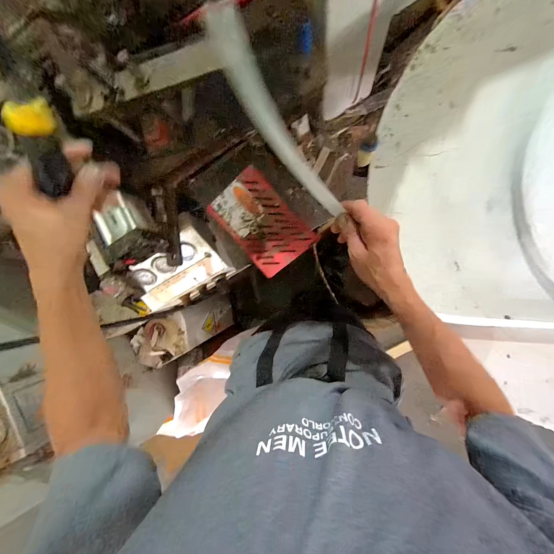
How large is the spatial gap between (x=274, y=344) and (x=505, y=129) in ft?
1.748

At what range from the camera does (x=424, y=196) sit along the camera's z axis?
39.6 centimetres

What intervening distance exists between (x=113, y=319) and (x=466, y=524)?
2.874ft

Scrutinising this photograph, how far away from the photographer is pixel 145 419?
0.824 m

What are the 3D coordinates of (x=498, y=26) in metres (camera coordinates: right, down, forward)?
(0.349, -0.396, 0.372)

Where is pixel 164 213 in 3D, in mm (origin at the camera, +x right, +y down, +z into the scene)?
(-243, -137, 512)

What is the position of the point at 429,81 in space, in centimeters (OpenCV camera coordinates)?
(25.0, -32.1, 38.7)

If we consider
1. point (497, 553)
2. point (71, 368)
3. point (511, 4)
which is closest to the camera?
point (497, 553)

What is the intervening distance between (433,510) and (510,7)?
0.668 m

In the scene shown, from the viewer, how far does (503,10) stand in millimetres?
367

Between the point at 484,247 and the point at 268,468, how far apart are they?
1.451ft

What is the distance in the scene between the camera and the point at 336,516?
159 millimetres

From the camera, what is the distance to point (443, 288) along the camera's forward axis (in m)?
0.397

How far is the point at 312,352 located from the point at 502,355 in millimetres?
305

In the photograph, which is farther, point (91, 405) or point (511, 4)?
point (511, 4)

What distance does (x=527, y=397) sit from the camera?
0.380 meters

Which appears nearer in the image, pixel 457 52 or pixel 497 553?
pixel 497 553

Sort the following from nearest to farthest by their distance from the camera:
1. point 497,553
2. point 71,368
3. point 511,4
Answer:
1. point 497,553
2. point 71,368
3. point 511,4

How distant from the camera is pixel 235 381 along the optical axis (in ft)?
1.520

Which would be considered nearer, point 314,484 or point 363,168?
point 314,484

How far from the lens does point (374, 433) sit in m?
0.232

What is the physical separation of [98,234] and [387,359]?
1.943ft

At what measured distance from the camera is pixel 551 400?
0.378 metres
